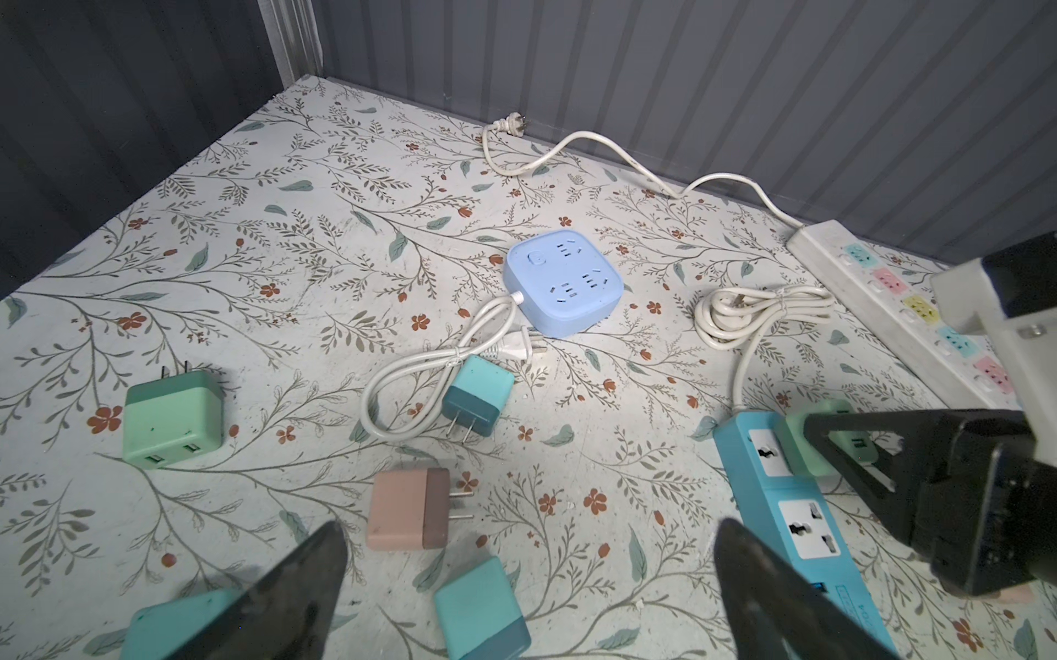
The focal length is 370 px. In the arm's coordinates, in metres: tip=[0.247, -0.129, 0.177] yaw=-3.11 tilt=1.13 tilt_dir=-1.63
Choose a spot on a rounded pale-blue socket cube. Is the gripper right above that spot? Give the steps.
Rounded pale-blue socket cube: at (563, 282)
Spot straight below the gripper: (477, 593)
Gap right in the image ~ 0.062 m
Gap up in the image ~ 0.224 m
Image right, in the arm's axes = (cos(yaw), sin(yaw)) = (cos(-3.11), sin(-3.11)) = (-1.000, -0.032)
Image up, in the arm's axes = (-sin(yaw), cos(yaw)) = (0.032, -1.000)
Move = gap right * image right + gap up * image up = 0.062 * (-1.000, -0.032) + 0.224 * (0.032, -1.000) = (-0.055, -0.226) m
Target = tip + move = (0.247, -0.129) + (-0.055, -0.226) = (0.192, -0.355) m
Length of the move = sqrt((-0.055)**2 + (-0.226)**2) = 0.233 m
Lined up (within 0.02 m)? 0.233 >= 0.02, so no
